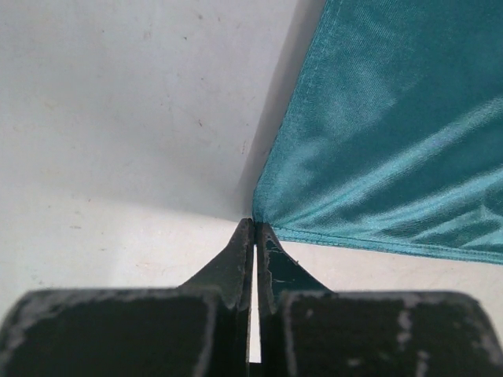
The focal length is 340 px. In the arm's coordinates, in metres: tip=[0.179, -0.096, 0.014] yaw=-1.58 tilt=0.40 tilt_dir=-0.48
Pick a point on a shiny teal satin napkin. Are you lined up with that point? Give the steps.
Shiny teal satin napkin: pixel (429, 164)
Spot straight below the gripper: (253, 218)
Error right in the picture ≈ 0.084 m
Error up in the picture ≈ 0.021 m
Picture right, in the arm's axes = (cos(yaw), sin(yaw)) = (cos(-1.58), sin(-1.58)) = (-0.009, -1.000)
Picture up, in the arm's axes = (-sin(yaw), cos(yaw)) = (1.000, -0.009)
Move = error right × picture right + error up × picture up = 0.084 × (-0.009, -1.000) + 0.021 × (1.000, -0.009) = (0.020, -0.084) m
Goal = tip + move = (0.179, -0.096) + (0.020, -0.084) = (0.199, -0.180) m
Distance to move = √(0.020² + (-0.084)²) = 0.086 m
Lined up (within 0.02 m)? 0.086 ≥ 0.02, so no
